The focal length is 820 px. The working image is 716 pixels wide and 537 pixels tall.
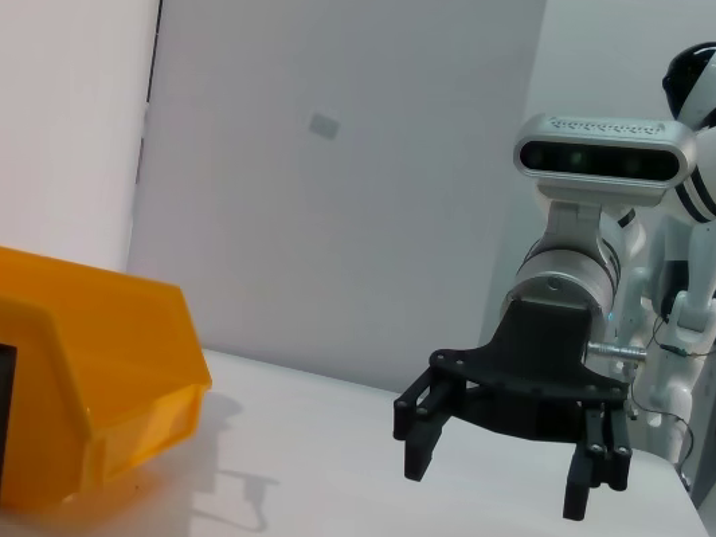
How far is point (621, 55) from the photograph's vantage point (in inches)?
83.33

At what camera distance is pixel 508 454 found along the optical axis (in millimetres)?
706

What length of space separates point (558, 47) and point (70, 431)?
1.938 meters

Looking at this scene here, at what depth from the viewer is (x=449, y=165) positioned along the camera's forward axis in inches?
33.18

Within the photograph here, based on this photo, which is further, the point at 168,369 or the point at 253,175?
the point at 253,175

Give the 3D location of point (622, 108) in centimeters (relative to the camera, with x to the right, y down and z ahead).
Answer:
(67.0, -40.7, 212.1)

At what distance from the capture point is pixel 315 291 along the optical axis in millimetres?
871

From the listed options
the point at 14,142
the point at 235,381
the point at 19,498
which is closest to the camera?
the point at 19,498

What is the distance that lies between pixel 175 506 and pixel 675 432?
1462 mm

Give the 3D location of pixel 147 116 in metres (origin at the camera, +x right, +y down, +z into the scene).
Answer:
(-0.229, -0.166, 0.888)

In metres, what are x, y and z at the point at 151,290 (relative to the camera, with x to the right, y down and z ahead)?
(-0.138, 0.015, 0.541)

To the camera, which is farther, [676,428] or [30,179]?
[676,428]

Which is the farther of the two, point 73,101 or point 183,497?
point 73,101

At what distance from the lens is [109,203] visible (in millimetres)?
844

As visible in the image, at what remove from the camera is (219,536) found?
0.461m

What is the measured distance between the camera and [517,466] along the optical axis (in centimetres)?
67.7

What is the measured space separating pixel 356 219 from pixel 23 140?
13.15 inches

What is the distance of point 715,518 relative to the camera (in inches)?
74.62

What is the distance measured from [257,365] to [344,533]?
0.375 meters

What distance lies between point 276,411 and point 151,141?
356 millimetres

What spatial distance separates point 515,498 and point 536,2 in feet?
1.597

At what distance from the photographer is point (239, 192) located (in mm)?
878

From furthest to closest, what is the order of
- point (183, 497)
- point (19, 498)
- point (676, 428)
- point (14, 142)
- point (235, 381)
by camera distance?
point (676, 428) → point (235, 381) → point (14, 142) → point (183, 497) → point (19, 498)
